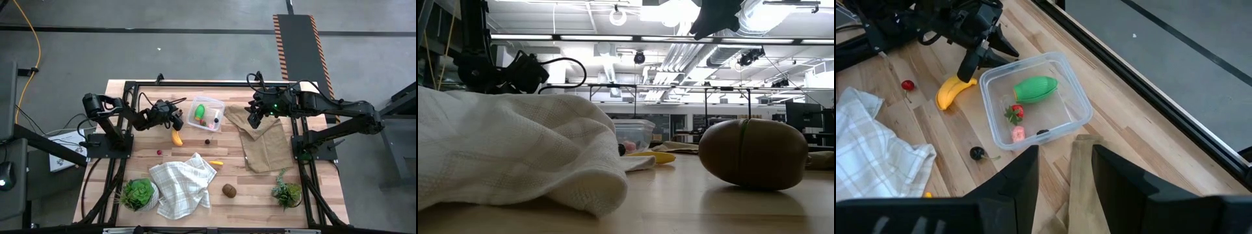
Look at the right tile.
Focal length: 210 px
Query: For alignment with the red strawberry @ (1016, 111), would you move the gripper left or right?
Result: left
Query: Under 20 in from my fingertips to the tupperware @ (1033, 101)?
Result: yep
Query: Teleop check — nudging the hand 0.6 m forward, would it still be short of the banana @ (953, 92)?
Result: nope
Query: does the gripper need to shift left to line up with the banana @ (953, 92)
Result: yep
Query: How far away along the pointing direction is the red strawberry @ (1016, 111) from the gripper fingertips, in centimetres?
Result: 27.8 cm
